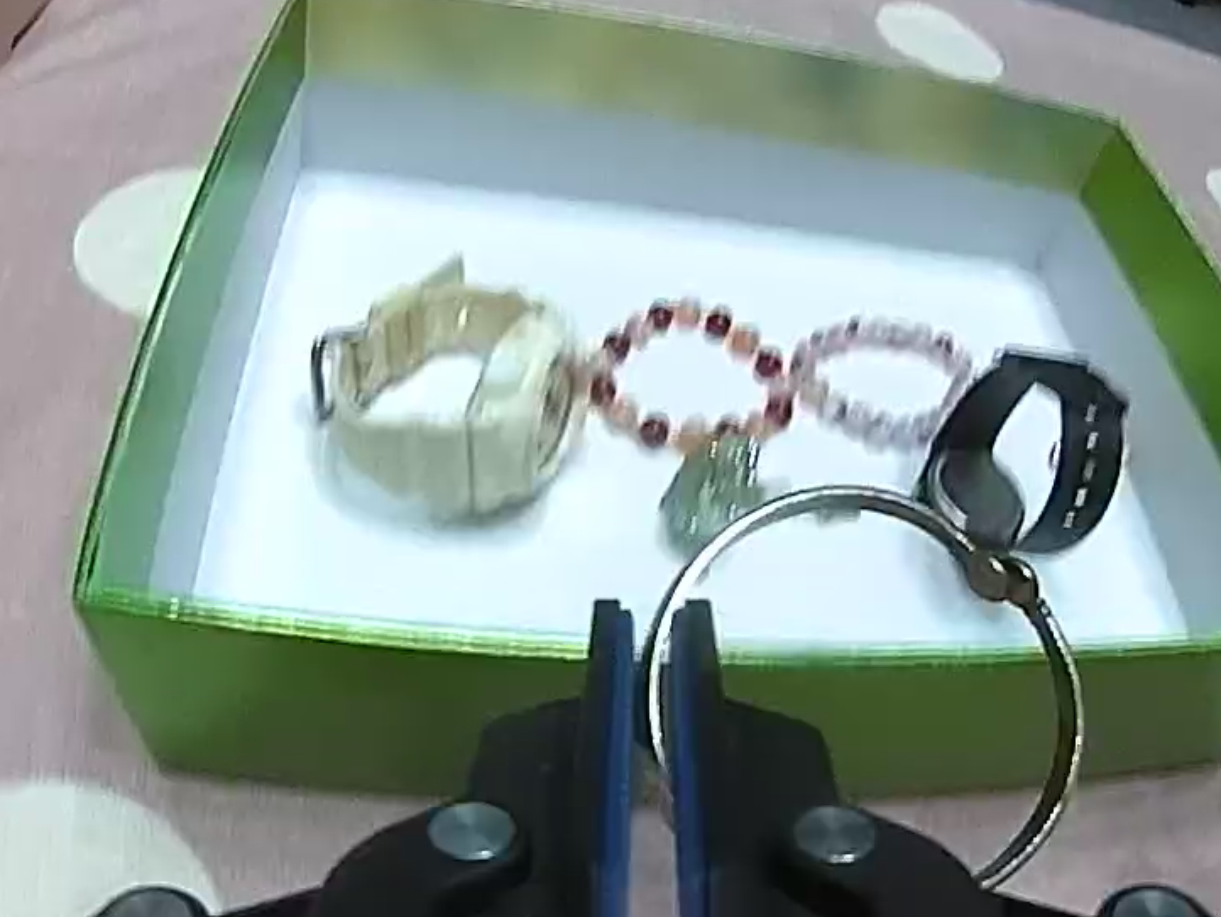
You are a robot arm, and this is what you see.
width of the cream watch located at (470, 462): 60 mm
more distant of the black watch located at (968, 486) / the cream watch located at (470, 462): The black watch
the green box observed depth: 159 mm
